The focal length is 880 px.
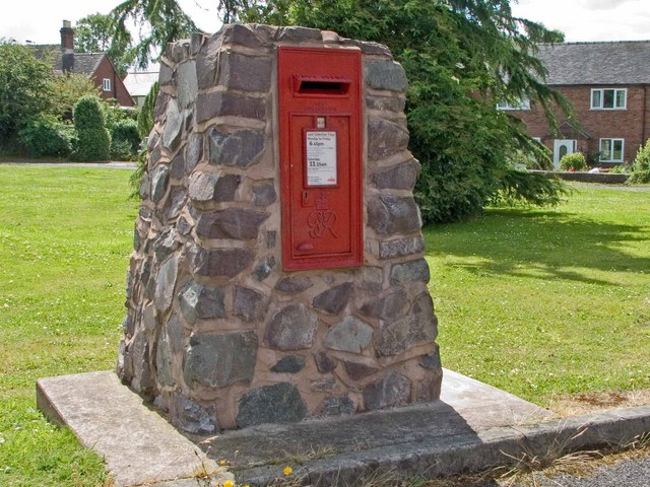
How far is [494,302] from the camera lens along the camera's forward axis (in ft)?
29.8

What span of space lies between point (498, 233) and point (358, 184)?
11832 millimetres

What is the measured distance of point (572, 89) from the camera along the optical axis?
45031 mm

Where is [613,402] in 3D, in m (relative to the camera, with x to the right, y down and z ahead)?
(1.80, 0.99, 5.45)

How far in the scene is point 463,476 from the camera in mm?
4301

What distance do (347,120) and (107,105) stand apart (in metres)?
43.3

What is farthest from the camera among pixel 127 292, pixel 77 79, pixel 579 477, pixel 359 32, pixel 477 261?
pixel 77 79

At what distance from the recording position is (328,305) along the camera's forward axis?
4.62m

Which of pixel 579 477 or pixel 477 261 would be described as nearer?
pixel 579 477

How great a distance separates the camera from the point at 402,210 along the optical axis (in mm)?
4824

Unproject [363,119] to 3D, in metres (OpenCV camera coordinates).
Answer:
(0.21, -0.67, 4.71)

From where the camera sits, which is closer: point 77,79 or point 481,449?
point 481,449

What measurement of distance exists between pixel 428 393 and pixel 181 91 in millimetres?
2171

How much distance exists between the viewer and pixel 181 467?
3.98 metres

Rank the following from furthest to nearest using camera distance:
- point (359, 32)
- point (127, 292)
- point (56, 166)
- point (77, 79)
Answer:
point (77, 79)
point (56, 166)
point (359, 32)
point (127, 292)

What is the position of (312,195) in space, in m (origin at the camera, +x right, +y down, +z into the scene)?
(-0.07, -0.25, 4.58)

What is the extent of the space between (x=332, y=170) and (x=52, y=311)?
4.66 metres

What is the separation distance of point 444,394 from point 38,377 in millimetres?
2839

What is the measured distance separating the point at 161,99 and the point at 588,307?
538cm

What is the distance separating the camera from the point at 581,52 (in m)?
46.1

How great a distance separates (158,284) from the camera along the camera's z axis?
186 inches

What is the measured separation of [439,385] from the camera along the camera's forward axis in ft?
16.5

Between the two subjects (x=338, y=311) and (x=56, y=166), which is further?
(x=56, y=166)
